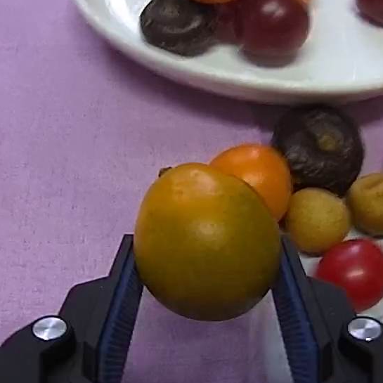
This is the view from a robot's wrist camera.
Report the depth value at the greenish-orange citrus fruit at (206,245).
roughly 0.094 meters
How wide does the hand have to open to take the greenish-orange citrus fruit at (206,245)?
roughly 0.037 meters
